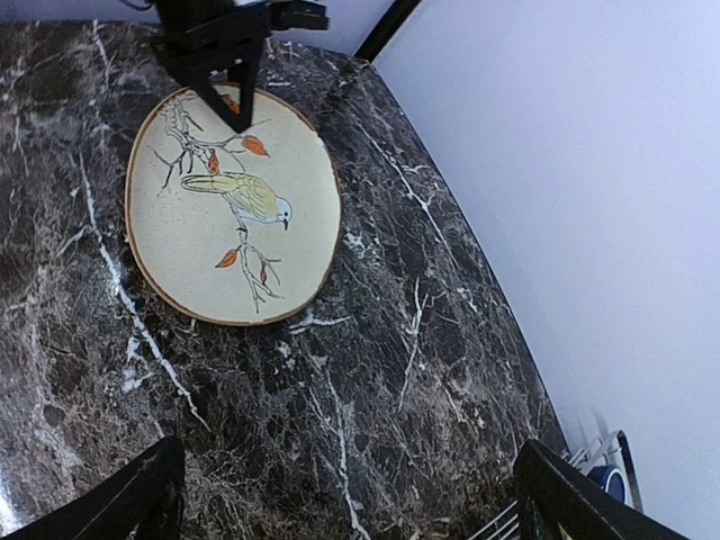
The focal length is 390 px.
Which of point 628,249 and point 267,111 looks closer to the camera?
point 267,111

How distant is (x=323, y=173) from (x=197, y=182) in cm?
12.6

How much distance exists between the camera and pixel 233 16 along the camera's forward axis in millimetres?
214

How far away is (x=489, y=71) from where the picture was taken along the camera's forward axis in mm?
542

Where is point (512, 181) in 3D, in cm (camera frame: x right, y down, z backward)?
(25.4, -13.8, -55.2)

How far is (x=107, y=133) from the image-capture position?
0.323 metres

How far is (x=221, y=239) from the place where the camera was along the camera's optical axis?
0.942ft

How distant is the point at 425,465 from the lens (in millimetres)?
351

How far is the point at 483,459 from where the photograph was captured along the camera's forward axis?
39.3cm

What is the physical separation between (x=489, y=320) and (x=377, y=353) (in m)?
0.213

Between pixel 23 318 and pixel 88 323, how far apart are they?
5.5cm

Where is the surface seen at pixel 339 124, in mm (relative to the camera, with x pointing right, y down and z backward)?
(-14, -212, -530)

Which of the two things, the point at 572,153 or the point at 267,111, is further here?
the point at 572,153

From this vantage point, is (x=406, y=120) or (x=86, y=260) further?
(x=406, y=120)

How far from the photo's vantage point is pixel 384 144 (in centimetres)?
56.8

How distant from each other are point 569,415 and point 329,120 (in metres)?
0.586

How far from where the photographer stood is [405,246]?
1.581ft

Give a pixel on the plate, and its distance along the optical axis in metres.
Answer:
(231,204), 0.295 metres
